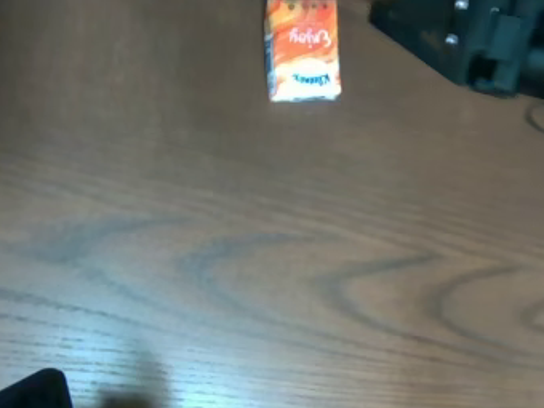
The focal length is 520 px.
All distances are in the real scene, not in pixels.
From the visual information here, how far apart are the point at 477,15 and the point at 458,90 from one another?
0.16 metres

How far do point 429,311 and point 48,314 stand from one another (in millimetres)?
305

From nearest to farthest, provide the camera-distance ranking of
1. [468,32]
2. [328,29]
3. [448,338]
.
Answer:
[468,32], [328,29], [448,338]

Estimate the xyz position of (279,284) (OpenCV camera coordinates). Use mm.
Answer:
(7, 65, 421)

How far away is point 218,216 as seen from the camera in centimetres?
41.4

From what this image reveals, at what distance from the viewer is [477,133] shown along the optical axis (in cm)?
45.1

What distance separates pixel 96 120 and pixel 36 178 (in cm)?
6.0

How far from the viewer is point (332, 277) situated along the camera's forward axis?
1.406 feet

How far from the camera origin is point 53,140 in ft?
1.30

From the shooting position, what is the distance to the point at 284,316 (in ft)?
1.38

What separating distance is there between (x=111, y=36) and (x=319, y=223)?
0.702 ft

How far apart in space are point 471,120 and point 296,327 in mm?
236

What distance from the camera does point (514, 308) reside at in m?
0.46

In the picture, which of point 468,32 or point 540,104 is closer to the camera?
point 468,32

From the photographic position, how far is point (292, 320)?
1.386 ft

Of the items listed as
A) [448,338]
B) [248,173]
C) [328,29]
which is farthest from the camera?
[448,338]

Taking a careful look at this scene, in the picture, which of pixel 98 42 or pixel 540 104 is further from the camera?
pixel 540 104

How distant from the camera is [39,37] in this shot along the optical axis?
39.4 centimetres

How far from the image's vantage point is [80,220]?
0.40m

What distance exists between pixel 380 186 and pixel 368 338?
0.13 m

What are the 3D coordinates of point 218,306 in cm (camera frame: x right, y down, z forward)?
(-4.1, 8.1, 41.3)

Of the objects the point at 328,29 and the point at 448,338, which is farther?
the point at 448,338

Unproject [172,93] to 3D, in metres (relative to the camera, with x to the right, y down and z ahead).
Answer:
(-0.075, -0.084, 0.409)
